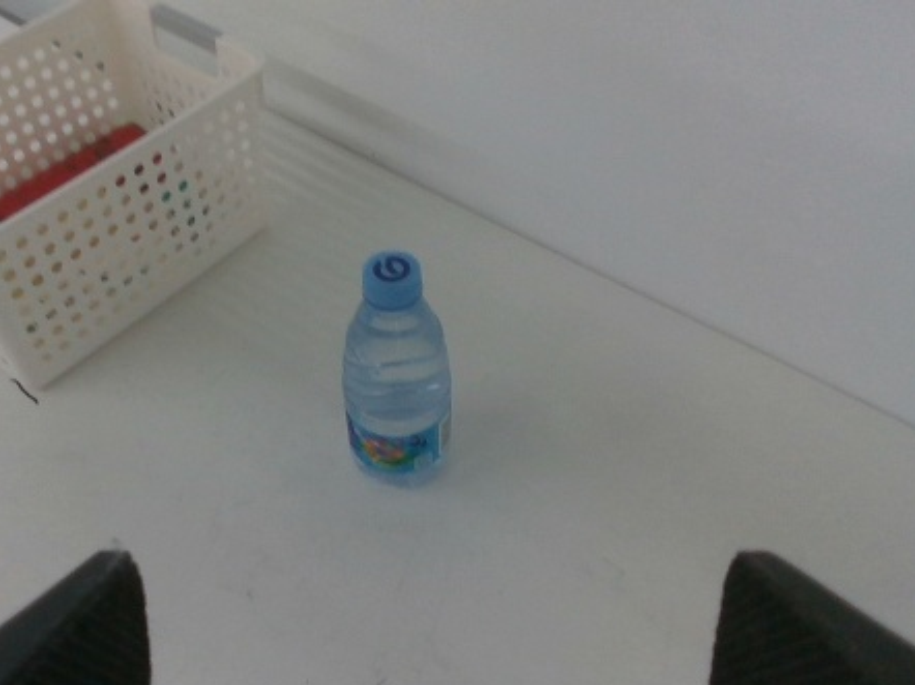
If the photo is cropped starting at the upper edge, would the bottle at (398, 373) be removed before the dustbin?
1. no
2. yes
1. no
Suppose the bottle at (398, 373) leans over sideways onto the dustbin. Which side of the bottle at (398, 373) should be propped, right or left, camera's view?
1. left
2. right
1. left
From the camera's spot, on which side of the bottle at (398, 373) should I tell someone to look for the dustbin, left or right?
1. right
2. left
2. left
